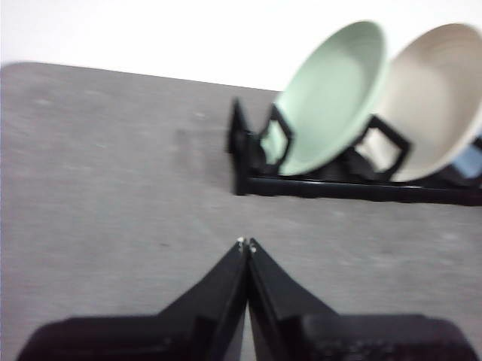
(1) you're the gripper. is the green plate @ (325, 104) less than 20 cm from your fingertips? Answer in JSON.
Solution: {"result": false}
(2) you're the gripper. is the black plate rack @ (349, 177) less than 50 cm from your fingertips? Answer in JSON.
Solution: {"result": true}
